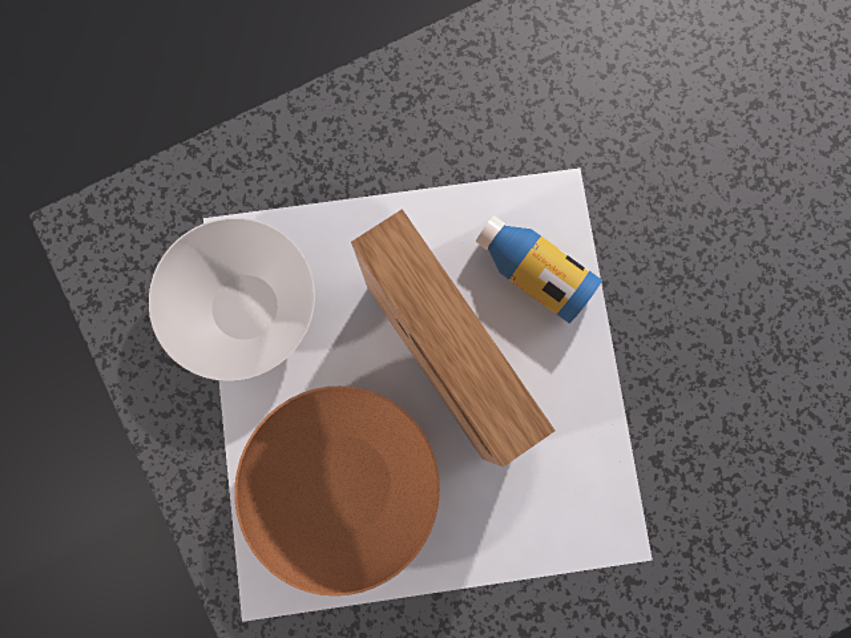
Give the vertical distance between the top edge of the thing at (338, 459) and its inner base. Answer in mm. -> Around 46 mm
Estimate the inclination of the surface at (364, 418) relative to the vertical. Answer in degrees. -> Around 59°
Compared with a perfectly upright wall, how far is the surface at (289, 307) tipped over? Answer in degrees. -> Around 49°
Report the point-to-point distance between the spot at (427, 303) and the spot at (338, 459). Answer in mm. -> Around 218 mm
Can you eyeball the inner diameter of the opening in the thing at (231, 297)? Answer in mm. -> Around 146 mm
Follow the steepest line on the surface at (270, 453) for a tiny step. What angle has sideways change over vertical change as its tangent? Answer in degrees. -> Around 53°
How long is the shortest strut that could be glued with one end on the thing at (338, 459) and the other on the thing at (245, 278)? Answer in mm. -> Around 31 mm
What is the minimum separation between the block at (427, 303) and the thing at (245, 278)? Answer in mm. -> Around 45 mm
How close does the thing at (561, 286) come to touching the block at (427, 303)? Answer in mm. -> Around 62 mm
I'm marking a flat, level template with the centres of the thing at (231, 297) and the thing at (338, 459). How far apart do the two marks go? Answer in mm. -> Around 192 mm
